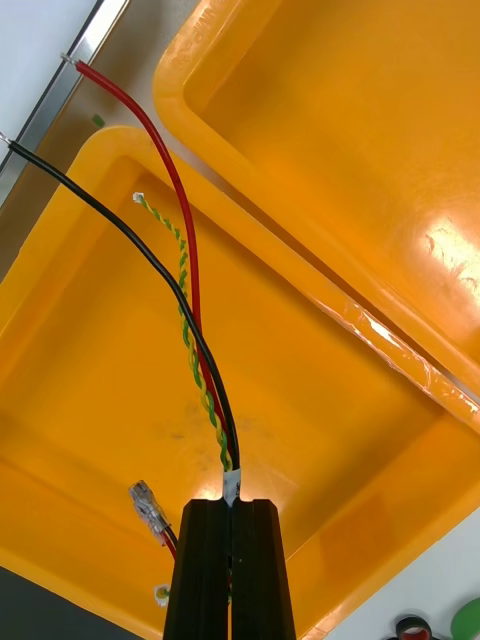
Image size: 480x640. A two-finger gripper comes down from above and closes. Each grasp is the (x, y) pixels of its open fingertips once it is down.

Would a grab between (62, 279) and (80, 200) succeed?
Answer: No

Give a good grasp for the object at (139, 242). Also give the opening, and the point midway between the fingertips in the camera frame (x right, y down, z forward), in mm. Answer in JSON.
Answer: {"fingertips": [[83, 213], [106, 167]], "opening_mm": 27, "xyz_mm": [-71, -67, 205]}

